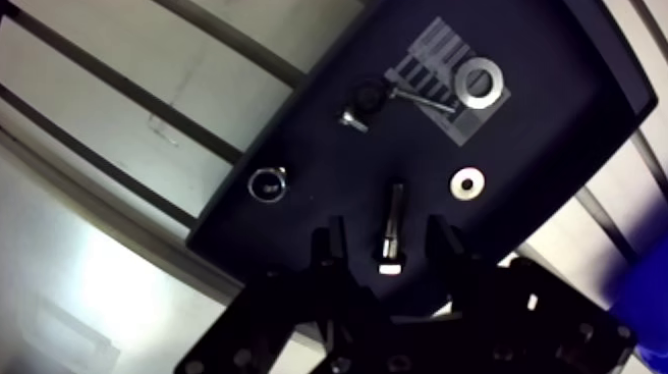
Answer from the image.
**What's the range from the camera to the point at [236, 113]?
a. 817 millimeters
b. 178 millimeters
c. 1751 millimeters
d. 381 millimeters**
b.

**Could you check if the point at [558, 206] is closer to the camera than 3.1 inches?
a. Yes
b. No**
b.

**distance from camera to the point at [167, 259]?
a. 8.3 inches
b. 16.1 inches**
a.

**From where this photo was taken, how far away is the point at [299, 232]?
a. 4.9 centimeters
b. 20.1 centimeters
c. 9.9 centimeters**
b.

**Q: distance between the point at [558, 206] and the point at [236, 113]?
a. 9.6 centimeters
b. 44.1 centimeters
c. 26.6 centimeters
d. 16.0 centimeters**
d.

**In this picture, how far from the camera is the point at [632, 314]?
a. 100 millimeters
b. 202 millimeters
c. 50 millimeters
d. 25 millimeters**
b.

